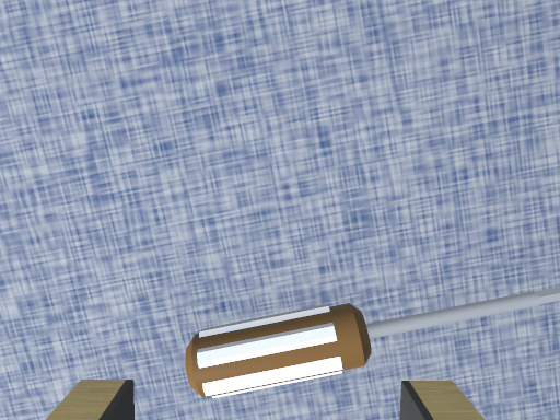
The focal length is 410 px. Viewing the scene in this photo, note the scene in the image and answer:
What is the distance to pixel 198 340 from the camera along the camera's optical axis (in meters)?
0.131

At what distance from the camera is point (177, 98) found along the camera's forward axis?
0.134m

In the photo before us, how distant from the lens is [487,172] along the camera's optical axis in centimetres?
13.8

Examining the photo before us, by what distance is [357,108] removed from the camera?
134 mm

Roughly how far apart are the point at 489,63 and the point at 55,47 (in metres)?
0.139

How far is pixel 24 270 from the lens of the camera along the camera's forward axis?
142 mm

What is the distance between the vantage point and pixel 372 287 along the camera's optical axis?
0.470 feet

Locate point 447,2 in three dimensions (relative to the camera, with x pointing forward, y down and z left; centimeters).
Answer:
(13.0, -6.5, -5.3)

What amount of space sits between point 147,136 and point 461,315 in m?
0.116

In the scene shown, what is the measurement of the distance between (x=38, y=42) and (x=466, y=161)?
0.470 feet

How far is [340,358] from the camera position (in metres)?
0.125

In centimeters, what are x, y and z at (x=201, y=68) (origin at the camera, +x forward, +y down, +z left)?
(13.2, -4.5, 2.5)

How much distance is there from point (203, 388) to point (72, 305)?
5.6 centimetres

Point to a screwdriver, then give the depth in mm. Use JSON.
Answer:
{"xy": [313, 342], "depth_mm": 124}

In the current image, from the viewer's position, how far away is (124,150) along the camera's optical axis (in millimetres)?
136
